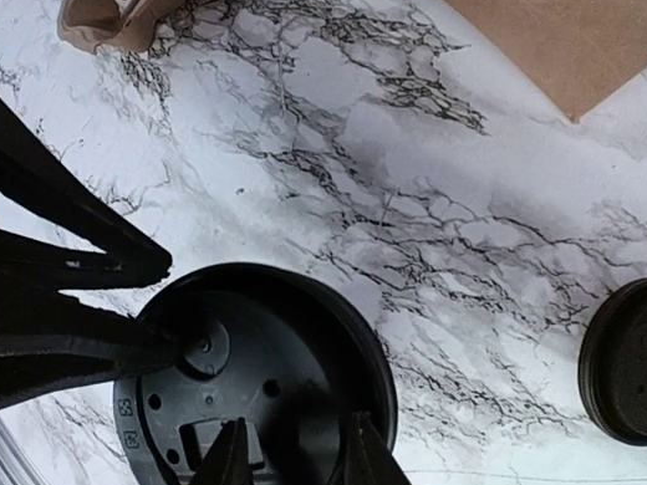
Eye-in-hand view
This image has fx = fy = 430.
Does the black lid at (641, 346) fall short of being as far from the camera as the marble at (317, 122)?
yes

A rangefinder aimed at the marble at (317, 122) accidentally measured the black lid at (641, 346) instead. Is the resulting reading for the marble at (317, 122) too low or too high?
too low

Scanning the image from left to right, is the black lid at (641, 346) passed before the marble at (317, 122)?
no

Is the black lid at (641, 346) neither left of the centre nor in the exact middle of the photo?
yes

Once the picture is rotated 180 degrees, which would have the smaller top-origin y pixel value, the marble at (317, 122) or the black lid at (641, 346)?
the black lid

